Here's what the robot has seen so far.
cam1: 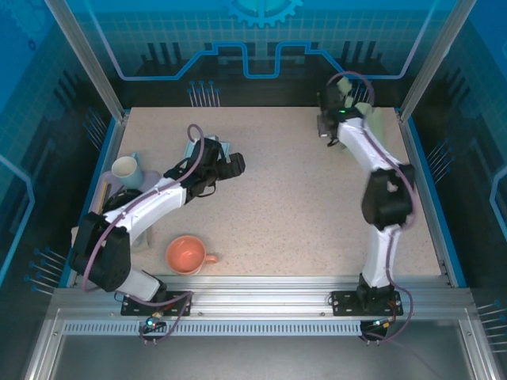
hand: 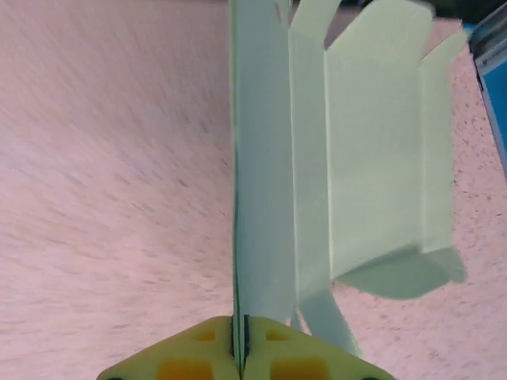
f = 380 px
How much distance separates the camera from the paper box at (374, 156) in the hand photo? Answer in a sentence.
It's about 11.9 inches away.
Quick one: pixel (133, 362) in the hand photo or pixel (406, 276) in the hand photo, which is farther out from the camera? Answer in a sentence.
It's pixel (406, 276) in the hand photo.
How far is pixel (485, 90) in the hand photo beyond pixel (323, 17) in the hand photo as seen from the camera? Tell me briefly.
by 3.4 inches
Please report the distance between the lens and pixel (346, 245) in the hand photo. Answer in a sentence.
It's 11.0 inches away.
